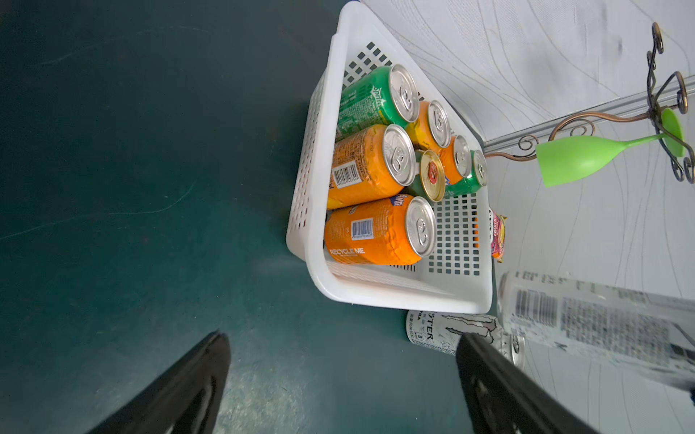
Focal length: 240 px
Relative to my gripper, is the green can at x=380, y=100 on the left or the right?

Hmm, right.

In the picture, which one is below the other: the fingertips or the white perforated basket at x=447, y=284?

In the picture, the fingertips are below the white perforated basket at x=447, y=284.

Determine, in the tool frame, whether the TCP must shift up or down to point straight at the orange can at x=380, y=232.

For pointing at the orange can at x=380, y=232, the required vertical shift in the end effector's frame is down.

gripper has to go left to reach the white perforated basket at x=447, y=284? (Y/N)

N

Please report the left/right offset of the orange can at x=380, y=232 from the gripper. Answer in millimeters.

Around 33 mm right.

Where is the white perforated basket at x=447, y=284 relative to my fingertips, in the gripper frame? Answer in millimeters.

The gripper should go 169 mm right, 190 mm down and 239 mm forward.

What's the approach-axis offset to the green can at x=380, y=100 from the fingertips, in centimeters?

That'd be 18.4 cm.

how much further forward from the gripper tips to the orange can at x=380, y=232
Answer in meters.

0.128 m from the fingertips.

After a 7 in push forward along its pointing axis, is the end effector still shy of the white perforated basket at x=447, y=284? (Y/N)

Y

